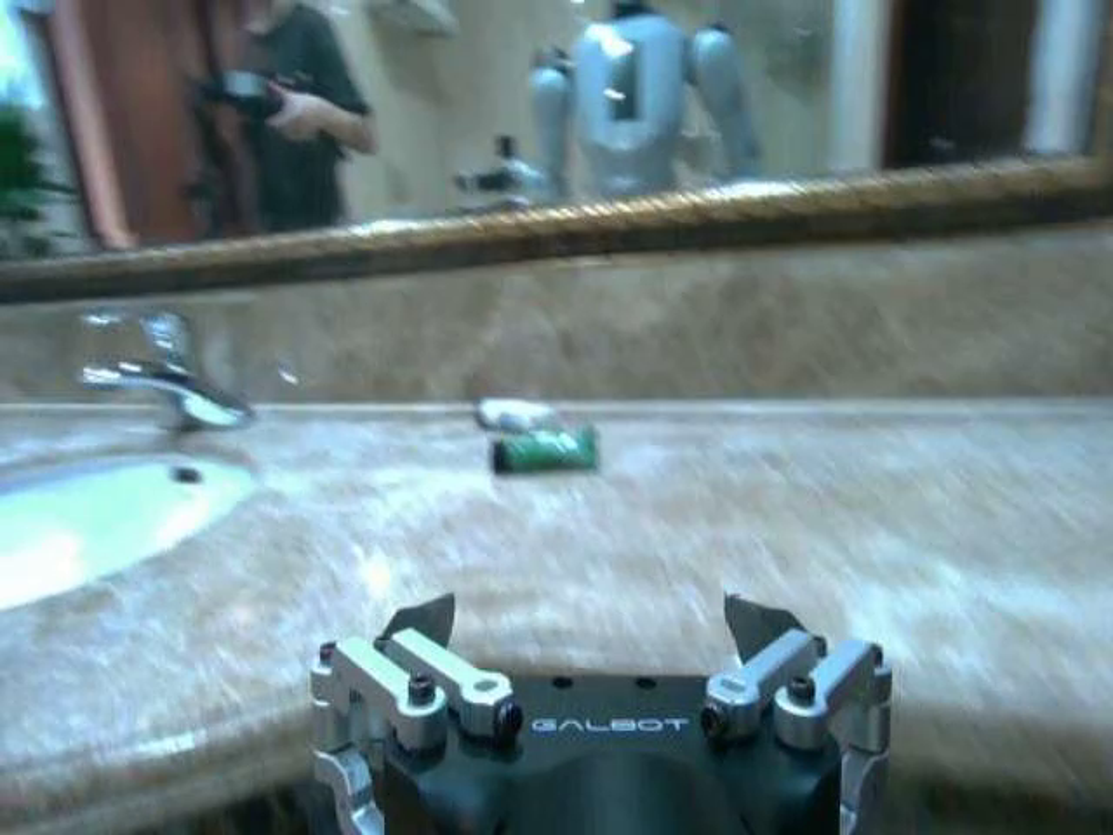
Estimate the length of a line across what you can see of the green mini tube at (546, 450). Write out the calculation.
Physical size ≈ 9.9 cm
Edge pixels: (492, 453), (596, 448)
Size in the image = √((596 − 492)² + (453 − 448)²) = 104 px
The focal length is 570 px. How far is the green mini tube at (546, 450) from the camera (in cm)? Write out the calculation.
Depth = focal length × physical size / size in the image = 570 × 9.9 / 104 = 54.3 cm
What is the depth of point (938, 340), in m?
0.58
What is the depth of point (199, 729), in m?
0.31
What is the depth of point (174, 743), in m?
0.30
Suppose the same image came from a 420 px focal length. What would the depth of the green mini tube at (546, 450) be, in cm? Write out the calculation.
Depth = focal length × physical size / size in the image = 420 × 9.9 / 104 = 40.0 cm
